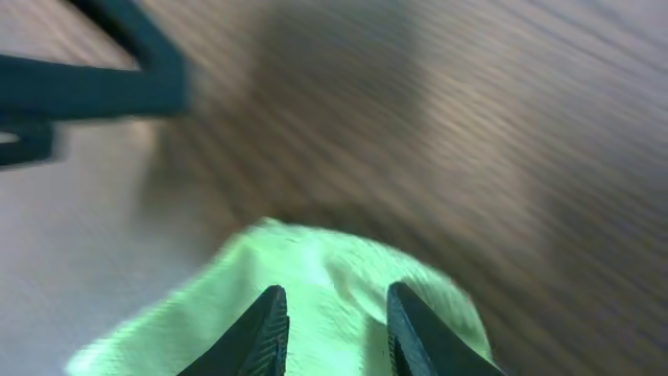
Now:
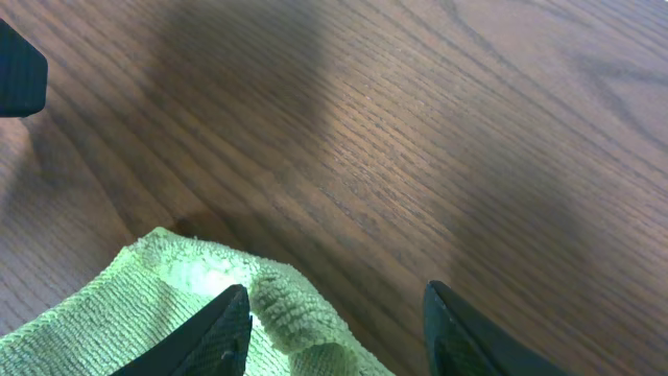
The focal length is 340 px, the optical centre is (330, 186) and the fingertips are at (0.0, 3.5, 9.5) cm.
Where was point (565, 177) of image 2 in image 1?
out of view
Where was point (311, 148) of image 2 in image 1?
[410, 141]
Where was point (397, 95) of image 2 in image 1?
[503, 82]
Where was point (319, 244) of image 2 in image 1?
[417, 235]
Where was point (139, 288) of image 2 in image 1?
[252, 273]
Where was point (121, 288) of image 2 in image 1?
[237, 272]
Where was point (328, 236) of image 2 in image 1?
[428, 229]
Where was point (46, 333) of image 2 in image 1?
[178, 310]
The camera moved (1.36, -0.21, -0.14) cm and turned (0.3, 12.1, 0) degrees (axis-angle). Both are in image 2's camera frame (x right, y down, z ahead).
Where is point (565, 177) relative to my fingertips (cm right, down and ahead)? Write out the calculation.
Match in image 1: out of view, so can't triangulate
Depth ≈ 18.4 cm
Right of the camera = (x − centre x) × depth ÷ focal length = (565 − 330) × 18.4 ÷ 340 = 12.7 cm
Down from the camera = (y − centre y) × depth ÷ focal length = (177 − 186) × 18.4 ÷ 340 = -0.5 cm
Offset = (right, down, depth) − fingertips = (12.7, -0.5, 18.4) − (0.0, 3.5, 9.5) = (12.7, -4.0, 8.9) cm
Is that point where the fingertips would close? no
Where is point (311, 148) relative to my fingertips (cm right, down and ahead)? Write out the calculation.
Match in image 1: (410, 141)
Lens distortion: small
Without the rotation = (410, 141) rotated by (-0.3, -12.1, 0) degrees = (337, 144)
Shift in x = 337 − 311 = 26 px
Pixels from centre = 337 − 330 = 7 px
Depth = (focal length × move right − pixels from centre × move ahead) ÷ shift = (340 × 1.36 − 7 × (-0.14)) ÷ 26 = (462.4 − (-0.98)) ÷ 26 = 463.38 ÷ 26 = 17.8 cm
Right of the camera = (x − centre x) × depth ÷ focal length = (311 − 330) × 17.8 ÷ 340 = -1.0 cm
Down from the camera = (y − centre y) × depth ÷ focal length = (148 − 186) × 17.8 ÷ 340 = -2.0 cm
Offset = (right, down, depth) − fingertips = (-1.0, -2.0, 17.8) − (0.0, 3.5, 9.5) = (-1.0, -5.5, 8.3) cm
Is that point where the fingertips would close? no
